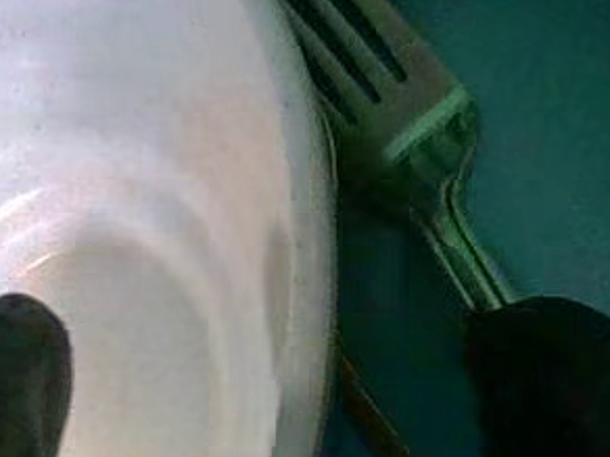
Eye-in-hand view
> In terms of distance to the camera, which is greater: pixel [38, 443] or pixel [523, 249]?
pixel [523, 249]
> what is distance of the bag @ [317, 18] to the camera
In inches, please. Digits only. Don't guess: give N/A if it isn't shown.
N/A
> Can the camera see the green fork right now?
Yep.
